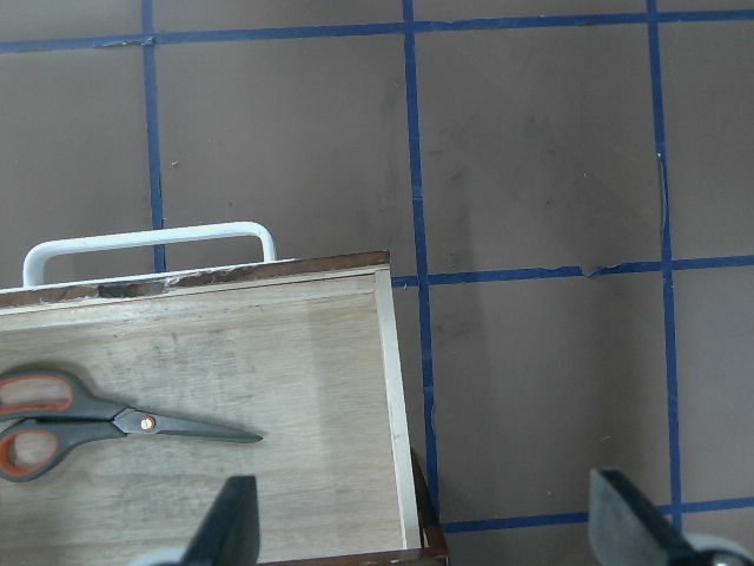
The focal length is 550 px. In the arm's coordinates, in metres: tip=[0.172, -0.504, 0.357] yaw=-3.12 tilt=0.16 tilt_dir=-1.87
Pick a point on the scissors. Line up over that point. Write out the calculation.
Scissors: at (61, 415)
Going straight down, the gripper lands at: (386, 387)
Gap right in the picture ≈ -0.226 m
Gap up in the picture ≈ -0.019 m
Picture right, in the arm's axes = (cos(yaw), sin(yaw)) = (cos(-3.12), sin(-3.12)) = (-1.000, -0.022)
Picture up, in the arm's axes = (-sin(yaw), cos(yaw)) = (0.022, -1.000)
Move = gap right * picture right + gap up * picture up = -0.226 * (-1.000, -0.022) + (-0.019) * (0.022, -1.000) = (0.226, 0.024) m
Target = tip + move = (0.172, -0.504) + (0.226, 0.024) = (0.398, -0.480) m
Length of the move = sqrt(0.226^2 + 0.024^2) = 0.227 m
Lined up to begin with (within 0.02 m)? 0.227 >= 0.02, so no
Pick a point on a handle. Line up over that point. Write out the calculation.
Handle: at (45, 250)
Going straight down, the gripper lands at: (386, 387)
Gap right in the picture ≈ -0.224 m
Gap up in the picture ≈ 0.094 m
Picture right, in the arm's axes = (cos(yaw), sin(yaw)) = (cos(-3.12), sin(-3.12)) = (-1.000, -0.022)
Picture up, in the arm's axes = (-sin(yaw), cos(yaw)) = (0.022, -1.000)
Move = gap right * picture right + gap up * picture up = -0.224 * (-1.000, -0.022) + 0.094 * (0.022, -1.000) = (0.226, -0.089) m
Target = tip + move = (0.172, -0.504) + (0.226, -0.089) = (0.398, -0.593) m
Length of the move = sqrt(0.226^2 + (-0.089)^2) = 0.243 m
Lined up to begin with (within 0.02 m)? 0.243 >= 0.02, so no
